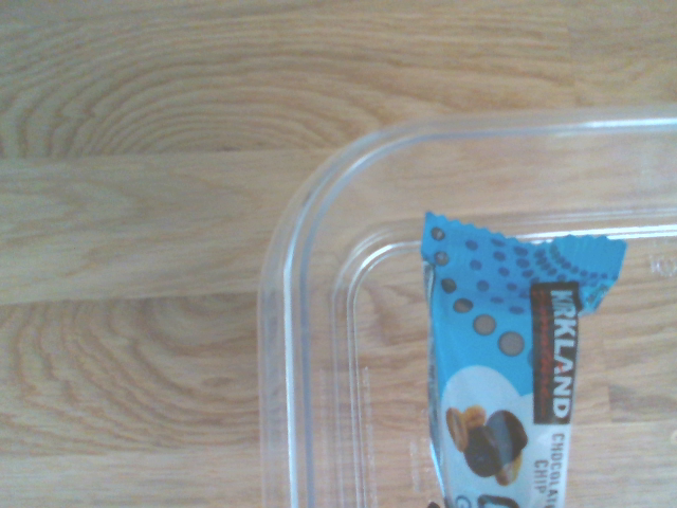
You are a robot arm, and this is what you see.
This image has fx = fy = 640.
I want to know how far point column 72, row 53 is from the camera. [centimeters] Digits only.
23.6
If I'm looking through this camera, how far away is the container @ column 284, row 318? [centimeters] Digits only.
22.3
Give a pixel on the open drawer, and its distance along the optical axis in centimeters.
not in frame
